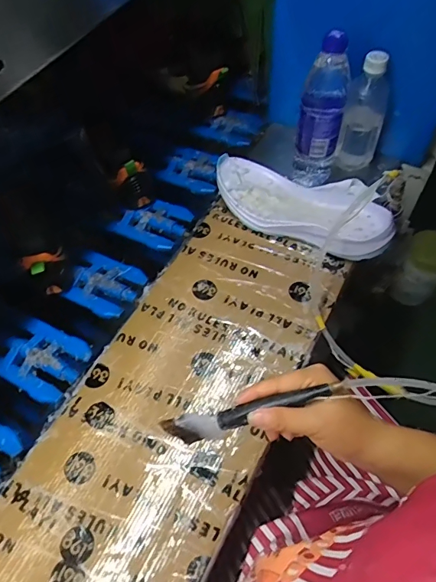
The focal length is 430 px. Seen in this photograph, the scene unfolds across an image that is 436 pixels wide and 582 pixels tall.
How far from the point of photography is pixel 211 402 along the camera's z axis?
0.521m

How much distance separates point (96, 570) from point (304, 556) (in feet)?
0.776

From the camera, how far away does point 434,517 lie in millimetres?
252

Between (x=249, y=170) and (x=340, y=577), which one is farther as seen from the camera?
(x=249, y=170)

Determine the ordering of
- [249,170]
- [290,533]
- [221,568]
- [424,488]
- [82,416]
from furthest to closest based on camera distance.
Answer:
[249,170] → [221,568] → [82,416] → [290,533] → [424,488]

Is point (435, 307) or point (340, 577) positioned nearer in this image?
point (340, 577)

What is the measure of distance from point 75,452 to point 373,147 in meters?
0.638

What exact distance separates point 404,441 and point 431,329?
54.3cm

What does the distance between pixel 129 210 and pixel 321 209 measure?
0.313 meters

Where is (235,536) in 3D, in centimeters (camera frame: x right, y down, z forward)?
(2.5, 36.0, 63.6)

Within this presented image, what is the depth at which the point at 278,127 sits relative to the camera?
0.782 metres

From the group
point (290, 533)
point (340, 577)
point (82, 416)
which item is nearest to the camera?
point (340, 577)

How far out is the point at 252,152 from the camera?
0.841 m

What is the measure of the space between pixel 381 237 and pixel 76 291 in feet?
1.480

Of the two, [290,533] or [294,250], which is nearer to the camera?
[290,533]

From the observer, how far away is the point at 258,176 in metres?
0.696

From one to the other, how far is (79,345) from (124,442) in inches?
6.87

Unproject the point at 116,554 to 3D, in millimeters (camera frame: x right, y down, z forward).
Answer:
(-103, 269, 442)

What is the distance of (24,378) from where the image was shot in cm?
59.1

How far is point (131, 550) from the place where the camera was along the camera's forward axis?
0.444 m

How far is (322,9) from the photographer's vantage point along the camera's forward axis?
612 mm

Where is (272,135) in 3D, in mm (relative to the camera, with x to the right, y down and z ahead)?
(100, -286, 796)

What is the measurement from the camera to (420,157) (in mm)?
770
